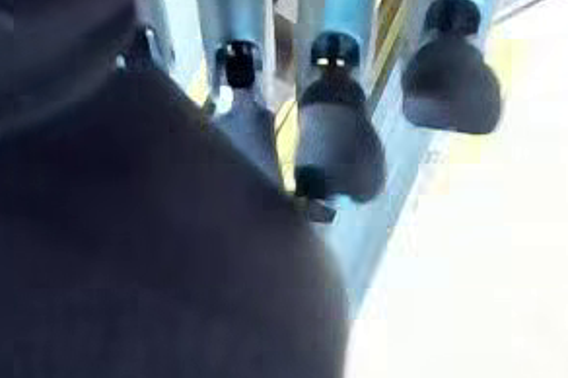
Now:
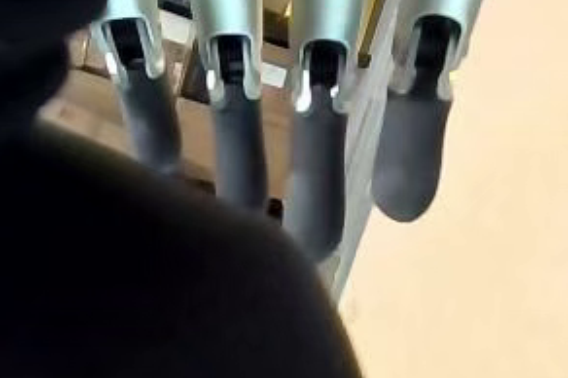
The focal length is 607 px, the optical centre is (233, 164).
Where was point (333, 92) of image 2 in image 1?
moved
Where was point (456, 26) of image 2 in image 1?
on the gripper
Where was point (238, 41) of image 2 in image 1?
on the gripper
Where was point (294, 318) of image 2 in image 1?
on the gripper
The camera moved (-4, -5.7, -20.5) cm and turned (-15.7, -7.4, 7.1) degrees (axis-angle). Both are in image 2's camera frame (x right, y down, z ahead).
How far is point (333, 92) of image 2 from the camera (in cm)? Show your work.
Match in image 1: it moved, so can't triangulate
Estimated depth ≈ 15.1 cm
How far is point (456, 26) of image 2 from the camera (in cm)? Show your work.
Match in image 1: it moves with the camera, so can't triangulate
Estimated depth ≈ 12.4 cm
